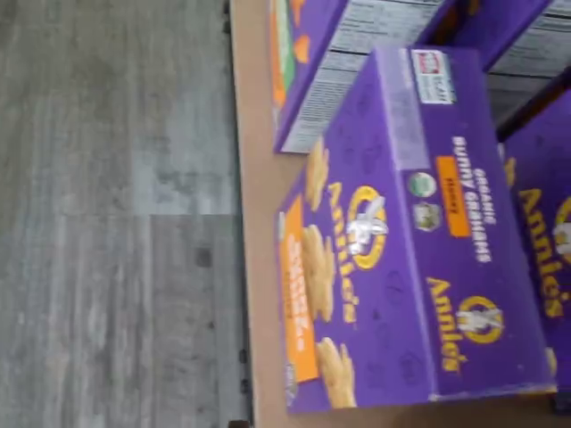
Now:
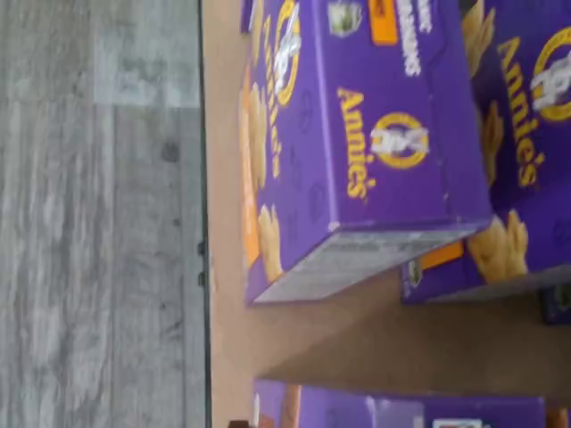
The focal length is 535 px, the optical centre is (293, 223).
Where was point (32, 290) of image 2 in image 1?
[78, 399]
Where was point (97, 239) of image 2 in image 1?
[138, 346]
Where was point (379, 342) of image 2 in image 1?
out of view
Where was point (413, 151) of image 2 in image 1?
[491, 328]
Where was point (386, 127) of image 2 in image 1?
[468, 308]
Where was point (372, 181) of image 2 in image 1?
[463, 356]
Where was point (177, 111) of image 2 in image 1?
[209, 218]
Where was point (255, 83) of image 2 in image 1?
[314, 225]
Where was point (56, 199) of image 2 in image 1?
[99, 308]
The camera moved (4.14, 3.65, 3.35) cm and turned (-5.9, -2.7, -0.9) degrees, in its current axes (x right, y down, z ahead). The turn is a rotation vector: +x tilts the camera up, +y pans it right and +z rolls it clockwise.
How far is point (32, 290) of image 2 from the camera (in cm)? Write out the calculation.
Match in image 1: (78, 399)
Lens distortion: small
Without the rotation = (78, 399) rotated by (5.9, 2.7, 0.9) degrees = (110, 334)
Shift in x = 110 - 32 = 78 px
Pixels from centre = 110 - 293 = -183 px
Depth = (focal length * move right - pixels from centre * move ahead) / shift = (535 * 4.14 - (-183) * 3.35) / 78 = (2214.9 - (-613.05)) / 78 = 2827.95 / 78 = 36.3 cm
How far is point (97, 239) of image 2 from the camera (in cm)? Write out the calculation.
Match in image 1: (138, 346)
Lens distortion: small
Without the rotation = (138, 346) rotated by (5.9, 2.7, 0.9) degrees = (166, 286)
Shift in x = 166 - 97 = 69 px
Pixels from centre = 166 - 293 = -127 px
Depth = (focal length * move right - pixels from centre * move ahead) / shift = (535 * 4.14 - (-127) * 3.35) / 69 = (2214.9 - (-425.45)) / 69 = 2640.35 / 69 = 38.3 cm
